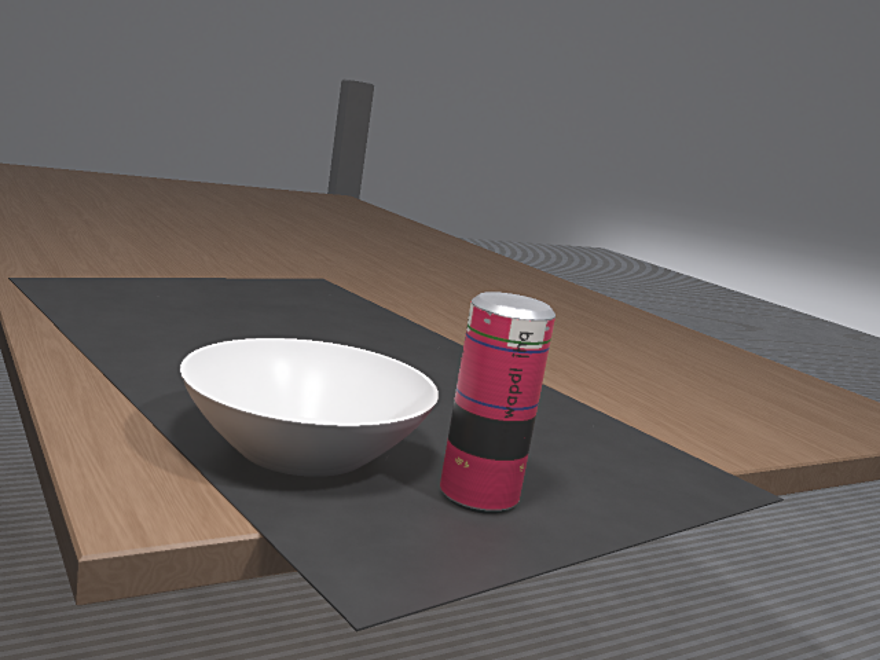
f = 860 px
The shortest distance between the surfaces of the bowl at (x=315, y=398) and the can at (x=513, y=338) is 1.4 cm.
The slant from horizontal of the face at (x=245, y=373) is 53°.
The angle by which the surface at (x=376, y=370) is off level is 60°.
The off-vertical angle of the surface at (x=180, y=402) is 90°.
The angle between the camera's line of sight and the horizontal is 14°.
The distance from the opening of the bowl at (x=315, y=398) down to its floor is 4.8 cm.
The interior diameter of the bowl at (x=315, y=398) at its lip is 16.8 cm.
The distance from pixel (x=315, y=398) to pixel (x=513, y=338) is 20.2 cm.
